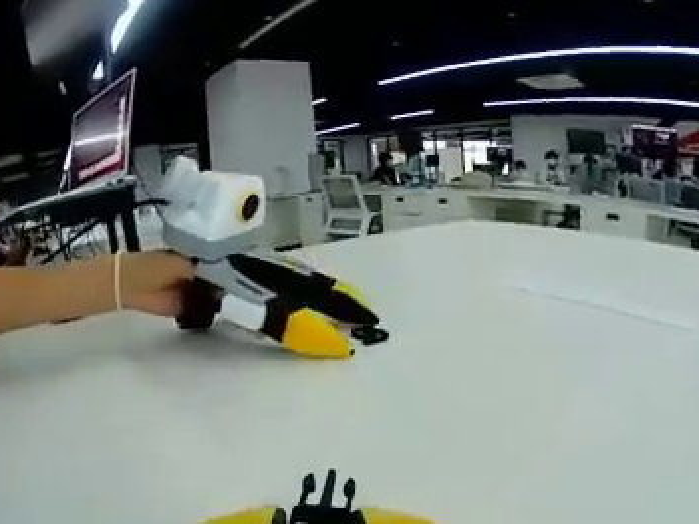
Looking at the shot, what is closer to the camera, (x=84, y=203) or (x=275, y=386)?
(x=275, y=386)

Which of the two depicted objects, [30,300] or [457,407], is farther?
[30,300]

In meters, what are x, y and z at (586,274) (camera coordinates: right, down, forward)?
(0.320, 0.006, 0.499)

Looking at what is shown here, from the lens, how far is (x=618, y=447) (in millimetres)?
169

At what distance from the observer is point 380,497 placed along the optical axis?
6.18 inches

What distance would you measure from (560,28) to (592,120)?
1541 millimetres

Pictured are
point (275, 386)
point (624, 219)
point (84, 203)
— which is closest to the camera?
point (275, 386)

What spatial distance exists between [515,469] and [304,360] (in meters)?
0.176

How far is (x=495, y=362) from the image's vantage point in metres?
0.276

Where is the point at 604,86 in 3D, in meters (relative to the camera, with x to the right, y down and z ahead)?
(3.133, -2.300, 4.131)

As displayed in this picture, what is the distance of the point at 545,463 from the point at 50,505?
0.246 m

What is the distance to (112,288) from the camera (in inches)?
13.04

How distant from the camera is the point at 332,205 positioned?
3.678m

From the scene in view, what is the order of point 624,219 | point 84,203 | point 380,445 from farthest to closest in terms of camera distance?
1. point 624,219
2. point 84,203
3. point 380,445

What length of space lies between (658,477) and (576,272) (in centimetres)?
41.3

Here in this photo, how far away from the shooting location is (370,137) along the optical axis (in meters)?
5.955

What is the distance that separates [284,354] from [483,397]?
0.154 metres

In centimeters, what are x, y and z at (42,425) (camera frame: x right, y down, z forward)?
(-20.8, 10.3, 21.0)

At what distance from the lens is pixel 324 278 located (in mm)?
359

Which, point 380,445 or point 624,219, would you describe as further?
point 624,219

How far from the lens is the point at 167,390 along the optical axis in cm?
26.3

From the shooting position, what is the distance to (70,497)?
0.147m

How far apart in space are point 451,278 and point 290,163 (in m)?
4.773
